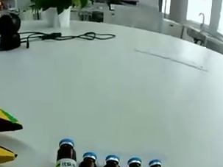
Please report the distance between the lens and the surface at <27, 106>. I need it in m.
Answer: 0.223
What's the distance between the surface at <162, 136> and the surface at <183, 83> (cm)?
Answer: 21.4
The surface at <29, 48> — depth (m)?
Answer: 0.474
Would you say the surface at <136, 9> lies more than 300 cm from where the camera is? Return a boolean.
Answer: False
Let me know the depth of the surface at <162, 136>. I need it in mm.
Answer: 210
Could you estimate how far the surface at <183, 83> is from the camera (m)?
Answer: 0.375
